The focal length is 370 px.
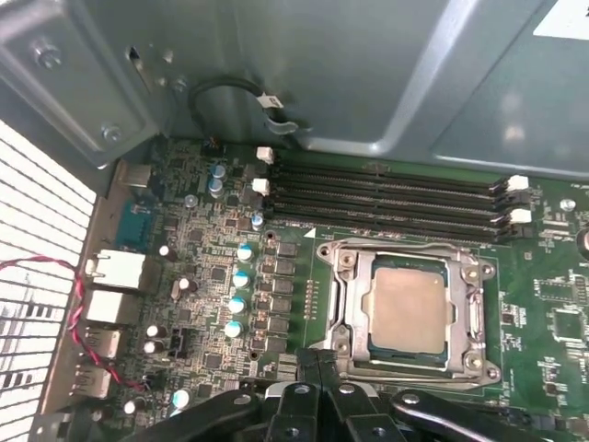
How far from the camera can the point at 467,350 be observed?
192 millimetres

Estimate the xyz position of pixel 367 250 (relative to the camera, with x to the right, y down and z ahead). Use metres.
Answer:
(0.043, 0.014, 0.208)

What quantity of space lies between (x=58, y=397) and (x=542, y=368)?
0.24 metres

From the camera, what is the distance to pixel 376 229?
21.4 cm

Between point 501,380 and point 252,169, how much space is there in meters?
0.18

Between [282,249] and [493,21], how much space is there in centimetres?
13.8

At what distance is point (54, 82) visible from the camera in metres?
0.12

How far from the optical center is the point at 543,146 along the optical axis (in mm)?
200

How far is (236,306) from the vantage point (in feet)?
0.63

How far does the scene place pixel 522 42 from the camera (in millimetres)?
136

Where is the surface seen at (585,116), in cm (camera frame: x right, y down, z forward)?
(14.0, -5.2, 17.2)

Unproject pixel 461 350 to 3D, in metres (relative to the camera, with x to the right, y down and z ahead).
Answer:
(0.088, 0.065, 0.189)

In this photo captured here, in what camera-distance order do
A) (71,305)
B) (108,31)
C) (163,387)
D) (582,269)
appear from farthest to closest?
1. (582,269)
2. (163,387)
3. (71,305)
4. (108,31)

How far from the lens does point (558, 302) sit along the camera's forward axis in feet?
0.67

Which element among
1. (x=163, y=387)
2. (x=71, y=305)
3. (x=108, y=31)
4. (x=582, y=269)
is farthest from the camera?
(x=582, y=269)

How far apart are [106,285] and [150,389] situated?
0.05 m

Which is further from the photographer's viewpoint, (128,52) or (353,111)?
(353,111)

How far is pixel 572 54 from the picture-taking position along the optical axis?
139 mm

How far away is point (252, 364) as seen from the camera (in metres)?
0.19

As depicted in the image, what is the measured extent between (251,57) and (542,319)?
0.679ft

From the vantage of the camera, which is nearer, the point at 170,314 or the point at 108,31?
the point at 108,31

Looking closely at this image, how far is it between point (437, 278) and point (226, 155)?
0.469 feet

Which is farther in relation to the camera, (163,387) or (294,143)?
(294,143)
